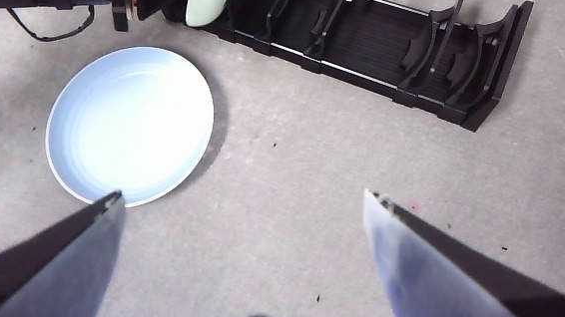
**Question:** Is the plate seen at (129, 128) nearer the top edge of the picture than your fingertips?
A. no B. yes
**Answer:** B

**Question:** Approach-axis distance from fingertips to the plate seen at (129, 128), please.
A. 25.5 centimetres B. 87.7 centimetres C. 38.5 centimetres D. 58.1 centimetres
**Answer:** C

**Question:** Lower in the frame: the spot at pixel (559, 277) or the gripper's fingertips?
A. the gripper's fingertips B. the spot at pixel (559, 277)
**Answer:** B

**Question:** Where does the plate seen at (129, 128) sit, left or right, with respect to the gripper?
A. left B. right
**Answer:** A

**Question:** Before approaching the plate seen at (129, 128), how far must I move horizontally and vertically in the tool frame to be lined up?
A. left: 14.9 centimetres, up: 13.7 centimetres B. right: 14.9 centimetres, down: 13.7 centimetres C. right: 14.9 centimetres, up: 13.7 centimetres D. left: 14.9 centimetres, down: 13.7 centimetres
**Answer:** D

